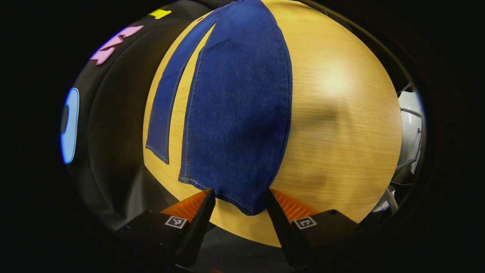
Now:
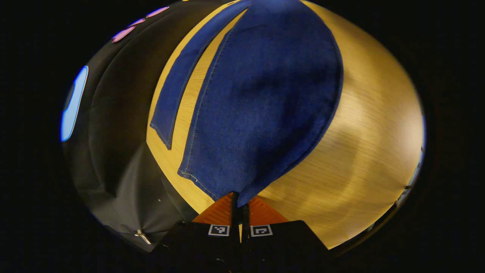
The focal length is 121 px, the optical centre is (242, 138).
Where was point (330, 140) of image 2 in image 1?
[294, 118]
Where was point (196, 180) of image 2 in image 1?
[196, 183]
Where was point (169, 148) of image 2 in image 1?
[167, 163]
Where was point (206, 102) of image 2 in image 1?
[192, 114]
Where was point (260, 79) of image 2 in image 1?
[230, 86]
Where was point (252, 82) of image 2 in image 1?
[225, 90]
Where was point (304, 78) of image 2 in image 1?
[262, 77]
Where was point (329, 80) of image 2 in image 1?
[282, 73]
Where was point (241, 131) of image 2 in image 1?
[223, 130]
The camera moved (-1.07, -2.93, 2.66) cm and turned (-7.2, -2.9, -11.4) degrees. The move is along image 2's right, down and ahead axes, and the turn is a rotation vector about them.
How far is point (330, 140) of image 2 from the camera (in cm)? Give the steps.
In image 1: (294, 118)
Lens distortion: too large to triangulate
Depth ≈ 8.5 cm
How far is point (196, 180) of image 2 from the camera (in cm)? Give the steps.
In image 1: (196, 183)
Lens distortion: too large to triangulate
Depth ≈ 19.1 cm
